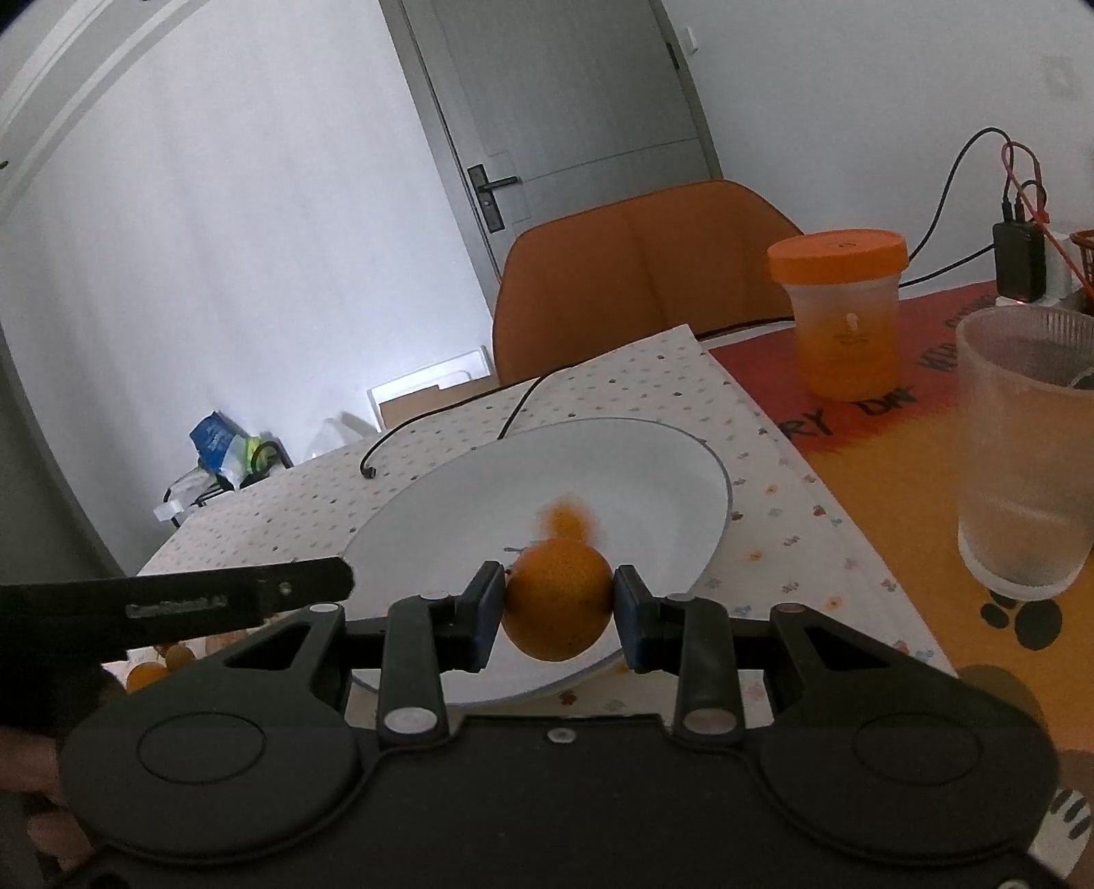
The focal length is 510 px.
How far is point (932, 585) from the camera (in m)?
0.164
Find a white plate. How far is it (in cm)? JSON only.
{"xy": [655, 489], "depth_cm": 25.7}
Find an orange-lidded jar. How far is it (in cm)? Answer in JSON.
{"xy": [841, 279], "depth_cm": 25.7}
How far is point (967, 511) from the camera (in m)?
0.157
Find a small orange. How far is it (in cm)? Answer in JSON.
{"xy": [560, 585], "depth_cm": 12.2}
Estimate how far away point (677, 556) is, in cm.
20.9
